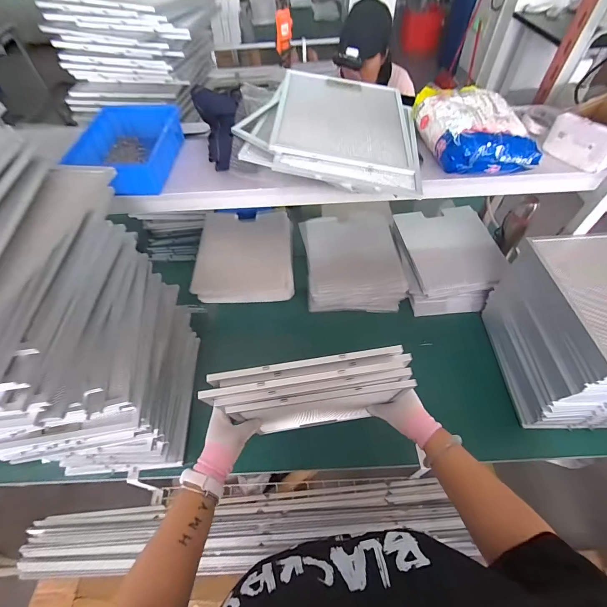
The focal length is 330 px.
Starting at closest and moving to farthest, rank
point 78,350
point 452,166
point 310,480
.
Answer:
point 78,350
point 452,166
point 310,480

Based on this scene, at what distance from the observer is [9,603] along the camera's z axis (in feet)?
4.121

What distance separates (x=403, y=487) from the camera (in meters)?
0.870

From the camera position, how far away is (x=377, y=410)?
603mm

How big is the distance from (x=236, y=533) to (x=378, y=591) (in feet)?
2.313

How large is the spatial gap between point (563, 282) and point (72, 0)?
1.416 m

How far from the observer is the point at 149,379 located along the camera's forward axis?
2.041 ft

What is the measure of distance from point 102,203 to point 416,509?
0.989 m

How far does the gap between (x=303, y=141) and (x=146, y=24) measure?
20.76 inches

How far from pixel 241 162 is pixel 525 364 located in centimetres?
79.1

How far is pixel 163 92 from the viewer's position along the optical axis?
84.2 cm

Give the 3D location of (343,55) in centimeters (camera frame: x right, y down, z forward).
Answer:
(13.3, -81.8, 107.3)

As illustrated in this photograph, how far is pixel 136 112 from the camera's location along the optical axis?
0.756 metres

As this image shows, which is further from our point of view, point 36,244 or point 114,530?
point 114,530

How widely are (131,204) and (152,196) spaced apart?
43mm

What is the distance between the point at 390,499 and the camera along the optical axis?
864 millimetres

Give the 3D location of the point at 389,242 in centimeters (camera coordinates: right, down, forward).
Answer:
(28.3, -19.9, 106.8)

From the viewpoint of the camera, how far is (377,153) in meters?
0.633

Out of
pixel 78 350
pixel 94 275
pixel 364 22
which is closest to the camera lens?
pixel 78 350

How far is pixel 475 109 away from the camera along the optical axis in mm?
634

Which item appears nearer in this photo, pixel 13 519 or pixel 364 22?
pixel 364 22

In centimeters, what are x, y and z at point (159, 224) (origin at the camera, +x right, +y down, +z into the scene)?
(-54.6, -30.2, 123.7)

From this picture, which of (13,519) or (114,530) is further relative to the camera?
(13,519)
